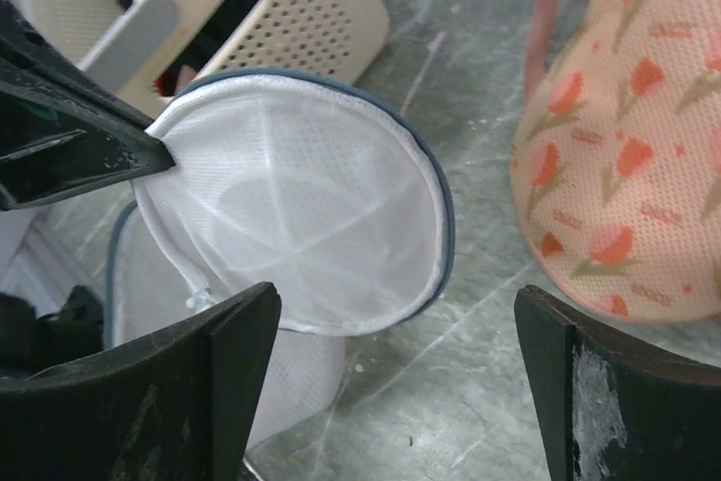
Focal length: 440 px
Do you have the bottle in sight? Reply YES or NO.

NO

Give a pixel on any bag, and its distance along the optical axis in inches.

x=291, y=371, 12.2 inches

